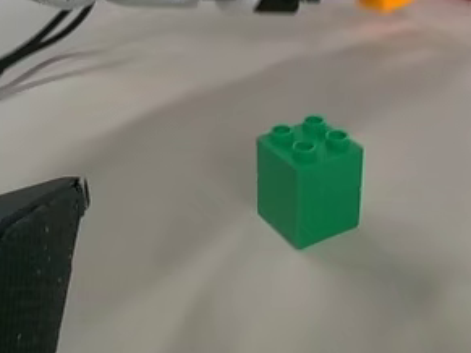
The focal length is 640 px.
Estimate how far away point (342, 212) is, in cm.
25.9
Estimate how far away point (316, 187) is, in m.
0.25
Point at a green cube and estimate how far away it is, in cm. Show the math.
Pixel: (308, 162)
Edges: (309, 117), (309, 245)
Span in the image = 245 − 117 = 128 px
Physical span ≈ 5.2 cm
Depth = focal length × physical span ÷ span in the image = 640 × 5.2 ÷ 128 = 26.0 cm
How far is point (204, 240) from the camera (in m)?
0.26
